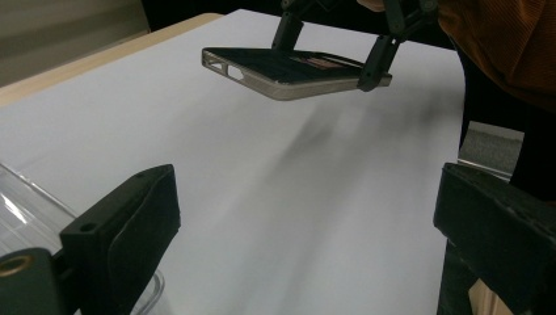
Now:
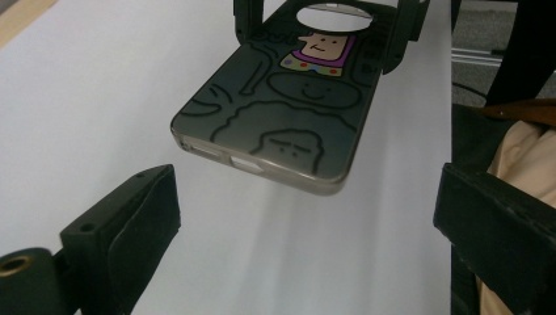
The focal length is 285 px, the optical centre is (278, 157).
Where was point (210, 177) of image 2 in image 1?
[235, 178]
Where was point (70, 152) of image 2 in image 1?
[128, 138]
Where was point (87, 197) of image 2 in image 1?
[130, 171]
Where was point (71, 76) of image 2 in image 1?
[147, 90]
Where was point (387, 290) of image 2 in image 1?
[375, 303]
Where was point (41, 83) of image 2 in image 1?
[123, 90]
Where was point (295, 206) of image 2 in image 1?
[303, 215]
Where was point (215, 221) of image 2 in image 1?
[230, 211]
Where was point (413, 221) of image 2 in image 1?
[410, 250]
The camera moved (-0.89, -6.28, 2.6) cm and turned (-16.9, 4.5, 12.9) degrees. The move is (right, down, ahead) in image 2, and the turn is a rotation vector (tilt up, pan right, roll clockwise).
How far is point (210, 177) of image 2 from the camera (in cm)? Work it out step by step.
Same point in image 1: (235, 178)
Lens distortion: small
Corrected for the turn = (235, 178) rotated by (16.9, -4.5, -12.9) degrees = (207, 105)
Disparity in y = 105 − 177 = -72 px
Pixels from centre = 105 − 157 = -52 px
Depth = (focal length × move down − pixels from centre × move ahead) / disparity = (285 × (-6.28) − (-52) × 2.6) / (-72) = (-1789.8 − (-135.2)) / (-72) = -1654.6 / (-72) = 23.0 cm
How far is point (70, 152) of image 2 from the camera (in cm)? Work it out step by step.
Same point in image 1: (128, 138)
Lens distortion: small
Corrected for the turn = (128, 138) rotated by (16.9, -4.5, -12.9) degrees = (79, 88)
Disparity in y = 88 − 152 = -64 px
Pixels from centre = 88 − 157 = -69 px
Depth = (focal length × move down − pixels from centre × move ahead) / disparity = (285 × (-6.28) − (-69) × 2.6) / (-64) = (-1789.8 − (-179.4)) / (-64) = -1610.4 / (-64) = 25.2 cm
